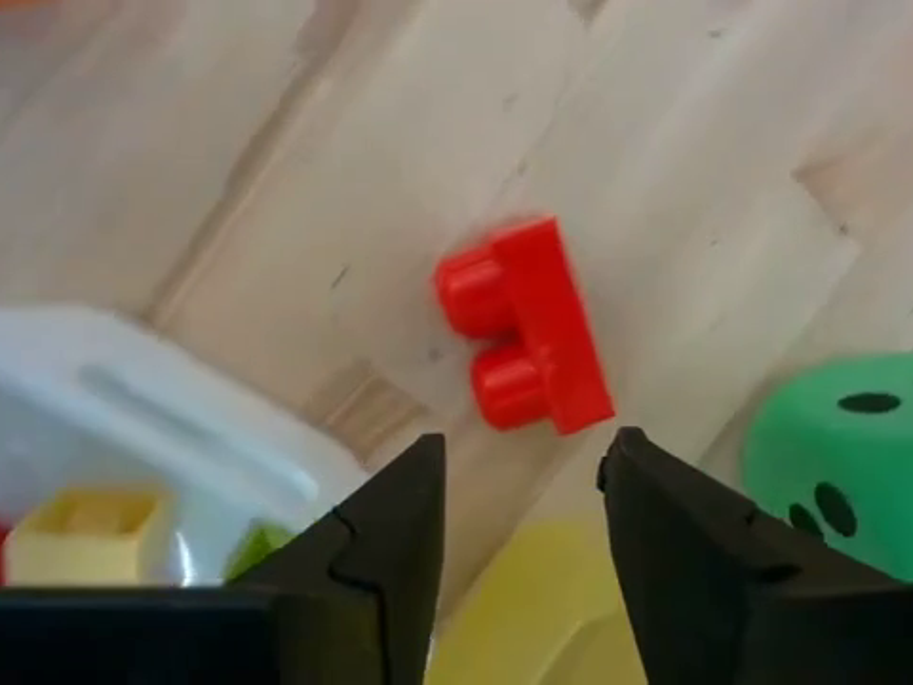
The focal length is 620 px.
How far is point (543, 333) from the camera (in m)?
0.176
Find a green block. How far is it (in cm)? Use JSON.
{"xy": [908, 446], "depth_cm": 17.0}
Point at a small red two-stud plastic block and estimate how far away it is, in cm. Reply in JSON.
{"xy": [506, 288], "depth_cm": 17.6}
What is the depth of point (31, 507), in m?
0.187
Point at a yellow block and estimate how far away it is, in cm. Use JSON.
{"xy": [541, 628], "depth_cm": 16.8}
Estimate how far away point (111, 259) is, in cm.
18.1
